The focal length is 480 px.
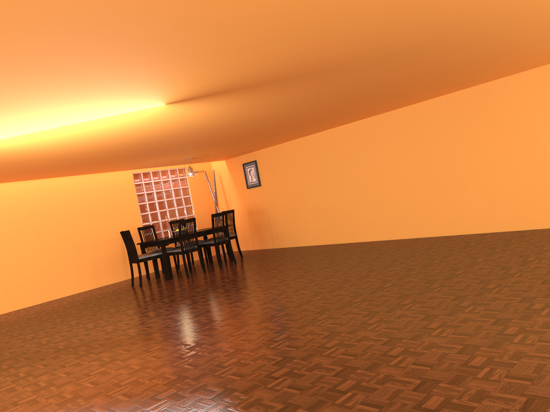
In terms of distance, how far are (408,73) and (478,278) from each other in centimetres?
180

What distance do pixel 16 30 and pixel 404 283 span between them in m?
3.16

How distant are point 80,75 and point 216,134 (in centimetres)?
300

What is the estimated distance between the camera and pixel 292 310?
3670 millimetres

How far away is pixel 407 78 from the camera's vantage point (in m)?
4.30

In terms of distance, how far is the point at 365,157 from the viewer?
21.9ft

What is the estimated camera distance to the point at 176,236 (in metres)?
6.98

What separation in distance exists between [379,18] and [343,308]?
197cm

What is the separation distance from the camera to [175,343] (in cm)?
336

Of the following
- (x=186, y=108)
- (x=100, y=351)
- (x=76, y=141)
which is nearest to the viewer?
(x=100, y=351)

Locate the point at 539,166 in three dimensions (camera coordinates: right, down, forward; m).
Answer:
(2.85, -0.43, 5.14)

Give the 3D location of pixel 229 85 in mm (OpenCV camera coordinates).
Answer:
(-318, -847, 3332)

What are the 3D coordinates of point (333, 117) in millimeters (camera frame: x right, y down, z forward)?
(724, -1095, 5867)

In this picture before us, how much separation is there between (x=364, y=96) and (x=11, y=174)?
414 cm

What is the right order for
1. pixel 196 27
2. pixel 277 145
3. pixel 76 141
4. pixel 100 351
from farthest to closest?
pixel 277 145
pixel 76 141
pixel 100 351
pixel 196 27

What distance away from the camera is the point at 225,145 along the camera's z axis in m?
6.62

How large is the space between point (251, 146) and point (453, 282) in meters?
4.44

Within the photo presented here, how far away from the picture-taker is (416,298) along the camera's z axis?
3.35 meters

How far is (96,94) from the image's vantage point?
295 centimetres

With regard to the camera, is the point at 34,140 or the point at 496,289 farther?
the point at 34,140

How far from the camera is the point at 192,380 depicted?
2560 millimetres

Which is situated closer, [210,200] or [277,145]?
[277,145]

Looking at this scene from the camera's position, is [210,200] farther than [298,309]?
Yes
